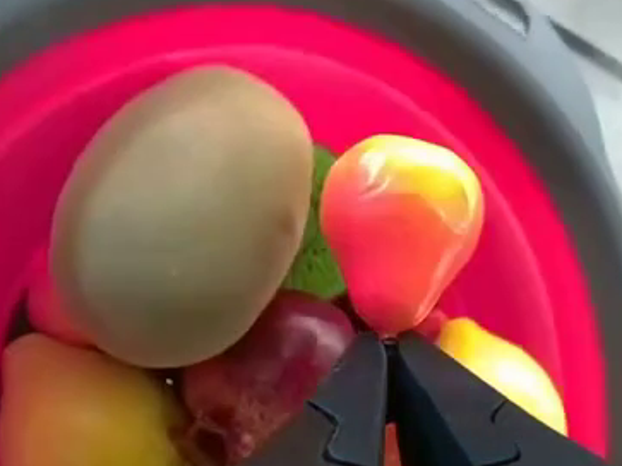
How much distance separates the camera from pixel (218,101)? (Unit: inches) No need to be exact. About 5 inches.
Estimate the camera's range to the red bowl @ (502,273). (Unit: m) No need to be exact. About 0.17 meters.
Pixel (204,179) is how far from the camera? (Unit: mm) About 109 millimeters.
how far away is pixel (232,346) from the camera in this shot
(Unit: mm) About 123 millimeters.
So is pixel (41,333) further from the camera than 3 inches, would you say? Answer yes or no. Yes.
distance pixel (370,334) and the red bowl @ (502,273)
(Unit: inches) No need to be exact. About 3 inches.
